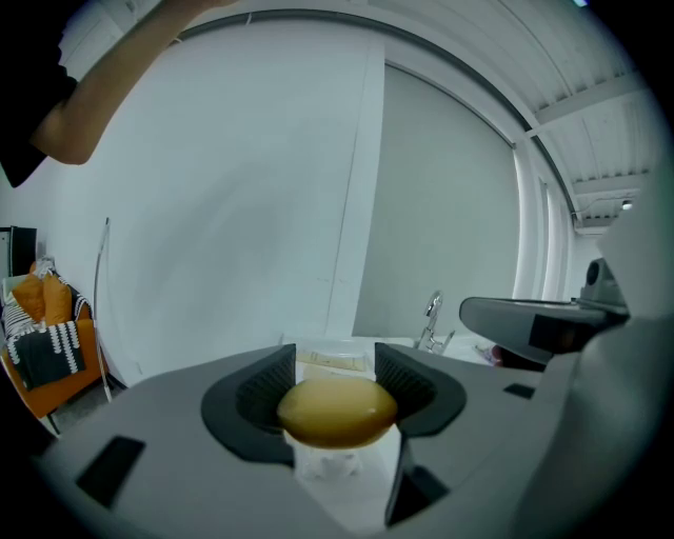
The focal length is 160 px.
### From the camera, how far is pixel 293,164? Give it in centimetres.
roughly 45.4 centimetres

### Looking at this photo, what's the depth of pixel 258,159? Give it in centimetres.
roughly 43.3 centimetres

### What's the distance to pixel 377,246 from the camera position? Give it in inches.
roughly 27.0 inches

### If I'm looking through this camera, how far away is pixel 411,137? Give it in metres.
roughly 0.662 metres

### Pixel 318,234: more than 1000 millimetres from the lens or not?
no

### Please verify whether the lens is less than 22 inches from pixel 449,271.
no

